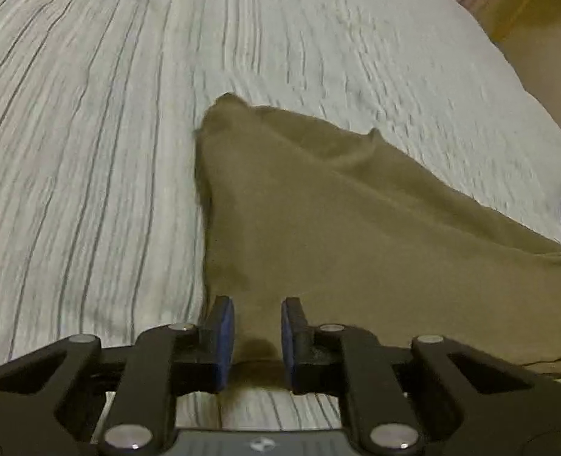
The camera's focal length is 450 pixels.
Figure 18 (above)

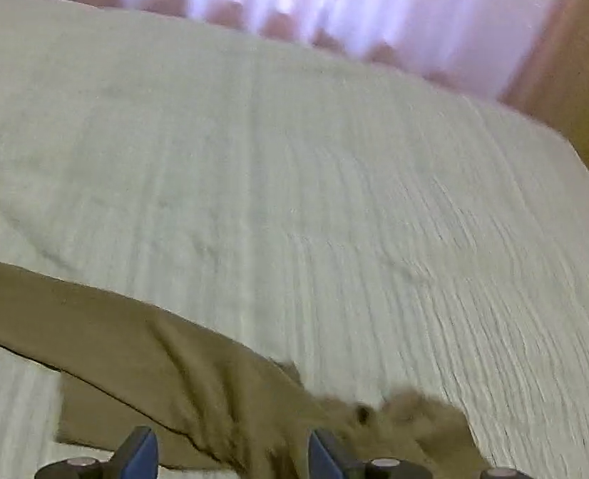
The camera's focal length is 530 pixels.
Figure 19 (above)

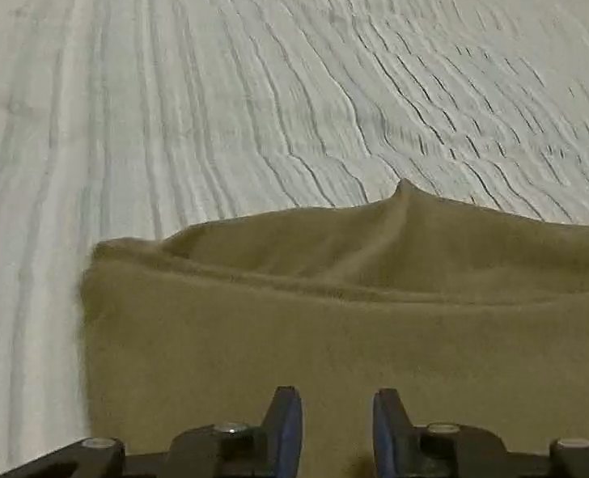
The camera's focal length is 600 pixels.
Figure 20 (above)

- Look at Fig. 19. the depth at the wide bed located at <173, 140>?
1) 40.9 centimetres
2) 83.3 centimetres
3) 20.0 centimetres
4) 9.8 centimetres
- 2)
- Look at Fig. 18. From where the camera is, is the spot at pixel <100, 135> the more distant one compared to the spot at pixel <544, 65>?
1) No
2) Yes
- 1)
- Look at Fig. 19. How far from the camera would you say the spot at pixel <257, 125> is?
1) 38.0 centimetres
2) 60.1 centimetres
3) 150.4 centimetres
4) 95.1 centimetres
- 4)
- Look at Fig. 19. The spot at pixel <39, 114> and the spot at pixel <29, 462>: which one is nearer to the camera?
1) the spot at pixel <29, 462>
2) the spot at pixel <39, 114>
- 1)
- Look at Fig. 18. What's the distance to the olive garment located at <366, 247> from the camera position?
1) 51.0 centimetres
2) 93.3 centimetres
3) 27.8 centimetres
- 3)
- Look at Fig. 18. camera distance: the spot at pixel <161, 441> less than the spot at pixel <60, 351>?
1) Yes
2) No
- 1)
